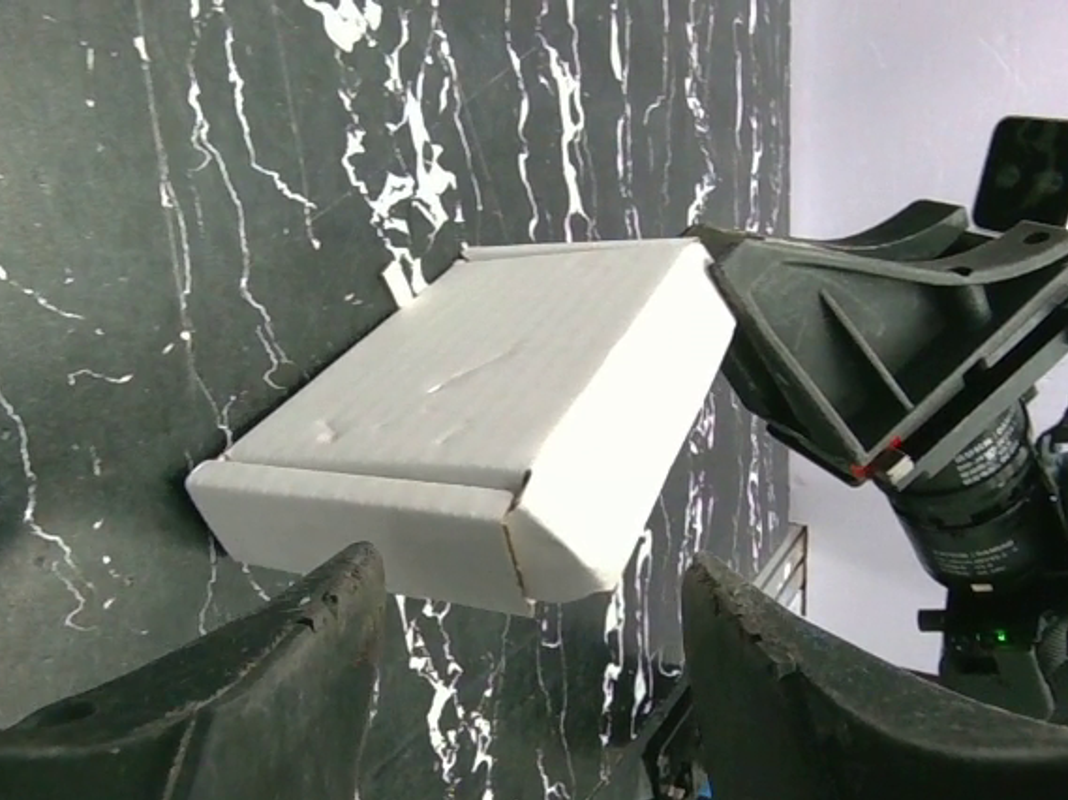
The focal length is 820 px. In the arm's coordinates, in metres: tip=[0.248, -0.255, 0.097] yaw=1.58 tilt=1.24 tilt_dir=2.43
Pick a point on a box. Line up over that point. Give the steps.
Box: pixel (475, 446)
Spot straight below the gripper: (525, 554)
Offset right in the image ≈ 0.006 m, after correcting for the viewing angle (in raw pixels, the point is left of the landing spot)
Offset up in the image ≈ 0.020 m
Image right, in the arm's axes = (cos(yaw), sin(yaw)) = (cos(1.58), sin(1.58)) = (-0.009, 1.000)
Image up, in the arm's axes = (-sin(yaw), cos(yaw)) = (-1.000, -0.009)
Move = offset right * image right + offset up * image up = 0.006 * (-0.009, 1.000) + 0.020 * (-1.000, -0.009) = (-0.020, 0.006) m
Goal = tip + move = (0.248, -0.255) + (-0.020, 0.006) = (0.228, -0.249) m
Length of the move = sqrt((-0.020)^2 + 0.006^2) = 0.021 m
Lined up already (within 0.02 m)? 0.021 >= 0.02, so no
